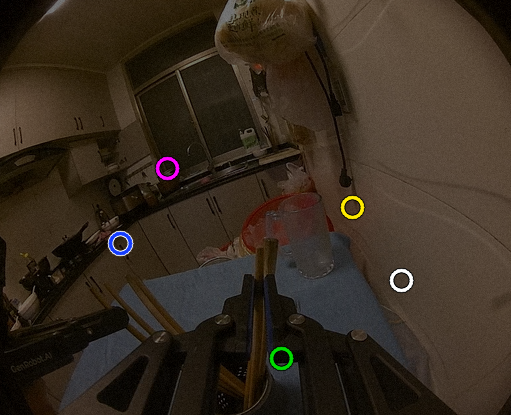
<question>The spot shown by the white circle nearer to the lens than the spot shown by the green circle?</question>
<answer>Nope</answer>
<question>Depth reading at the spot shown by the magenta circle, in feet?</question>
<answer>6.6 feet</answer>
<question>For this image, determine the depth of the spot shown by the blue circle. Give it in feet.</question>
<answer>4.1 feet</answer>
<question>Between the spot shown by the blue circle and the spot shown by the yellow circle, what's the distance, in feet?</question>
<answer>5.0 feet</answer>
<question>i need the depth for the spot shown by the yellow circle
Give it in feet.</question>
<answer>2.0 feet</answer>
